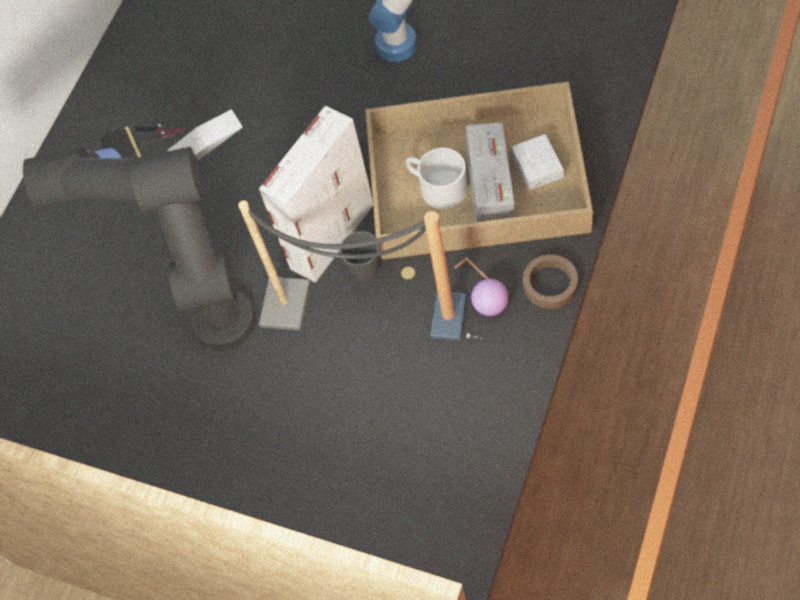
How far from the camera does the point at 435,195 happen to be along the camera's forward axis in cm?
233.1

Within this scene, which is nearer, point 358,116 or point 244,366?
point 244,366

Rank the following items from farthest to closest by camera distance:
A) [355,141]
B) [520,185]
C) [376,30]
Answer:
[376,30] > [520,185] > [355,141]

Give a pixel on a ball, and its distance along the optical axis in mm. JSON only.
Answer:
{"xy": [489, 297], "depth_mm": 2200}

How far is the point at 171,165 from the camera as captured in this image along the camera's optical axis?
6.519 feet

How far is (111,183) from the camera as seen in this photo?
2039 mm

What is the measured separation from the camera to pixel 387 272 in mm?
2321

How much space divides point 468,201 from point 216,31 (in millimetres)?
716

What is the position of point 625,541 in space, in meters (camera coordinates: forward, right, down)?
(2.747, 0.506, 0.541)

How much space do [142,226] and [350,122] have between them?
0.538 metres

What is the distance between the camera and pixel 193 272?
211.2 centimetres

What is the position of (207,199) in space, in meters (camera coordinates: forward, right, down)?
(2.447, -0.384, -0.201)

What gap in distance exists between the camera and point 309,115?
8.256 feet

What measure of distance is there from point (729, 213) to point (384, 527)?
147.0cm

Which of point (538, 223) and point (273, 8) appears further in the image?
point (273, 8)

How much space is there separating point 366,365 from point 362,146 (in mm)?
487

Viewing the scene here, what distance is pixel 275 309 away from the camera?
7.525 feet

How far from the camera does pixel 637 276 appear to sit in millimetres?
3056
